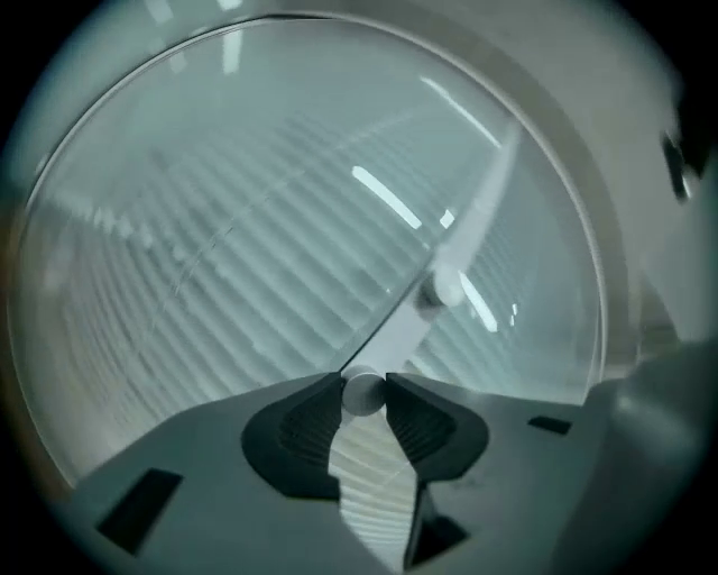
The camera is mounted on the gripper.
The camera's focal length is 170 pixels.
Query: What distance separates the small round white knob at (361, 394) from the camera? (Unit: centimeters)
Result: Depth: 9.0 cm.
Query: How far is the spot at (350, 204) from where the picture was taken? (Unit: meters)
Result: The camera is 0.162 m from the spot at (350, 204).
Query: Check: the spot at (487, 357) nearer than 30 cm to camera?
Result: yep
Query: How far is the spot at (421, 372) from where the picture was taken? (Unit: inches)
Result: It's 6.2 in away.
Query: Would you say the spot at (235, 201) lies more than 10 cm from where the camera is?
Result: yep
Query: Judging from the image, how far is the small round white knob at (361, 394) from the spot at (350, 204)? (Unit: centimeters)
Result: 16.4 cm
